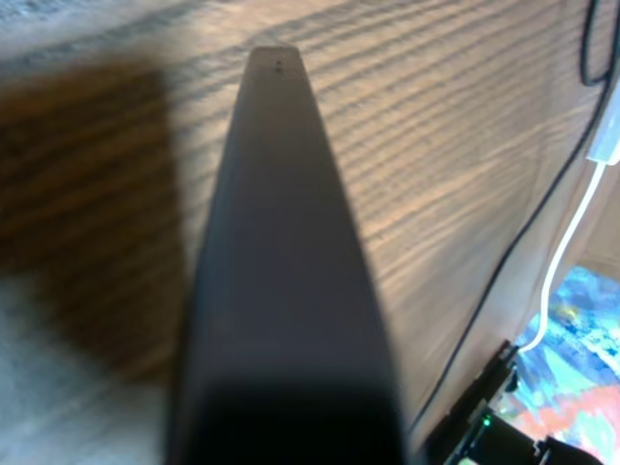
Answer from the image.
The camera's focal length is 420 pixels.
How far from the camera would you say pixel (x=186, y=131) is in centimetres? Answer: 9.7 centimetres.
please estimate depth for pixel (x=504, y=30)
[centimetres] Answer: 20.1 centimetres.
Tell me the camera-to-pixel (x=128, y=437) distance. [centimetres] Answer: 12.3 centimetres.
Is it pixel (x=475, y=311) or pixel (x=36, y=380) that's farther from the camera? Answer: Pixel (x=475, y=311).
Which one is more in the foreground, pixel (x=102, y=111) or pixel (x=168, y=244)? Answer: Pixel (x=102, y=111).
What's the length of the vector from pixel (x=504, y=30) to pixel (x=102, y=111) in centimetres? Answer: 19.1 centimetres.
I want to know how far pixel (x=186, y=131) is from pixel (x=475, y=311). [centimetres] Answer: 36.1 centimetres.
